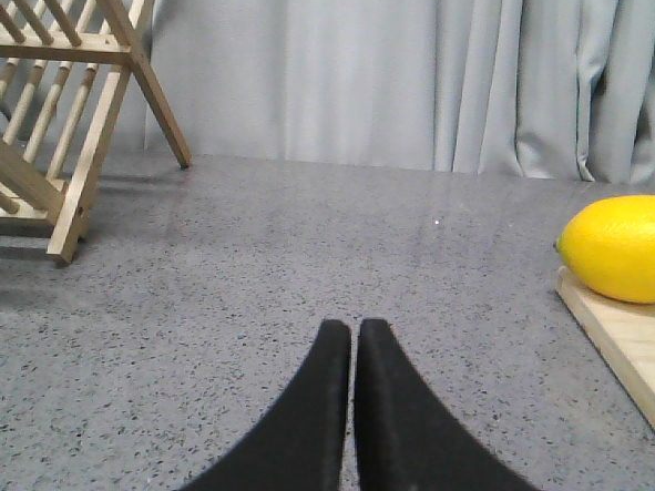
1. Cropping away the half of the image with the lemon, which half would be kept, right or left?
left
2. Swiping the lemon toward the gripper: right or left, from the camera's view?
left
